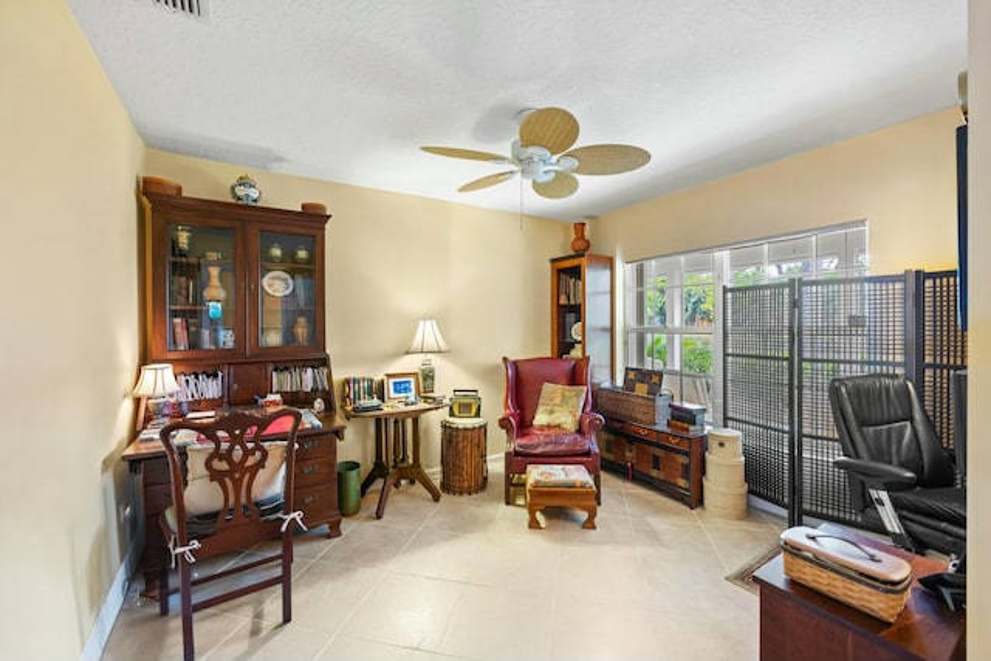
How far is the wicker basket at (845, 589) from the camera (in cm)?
108.4
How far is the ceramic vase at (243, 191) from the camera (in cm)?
283.2
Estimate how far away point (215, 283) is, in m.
2.749
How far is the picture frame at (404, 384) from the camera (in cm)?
352.0
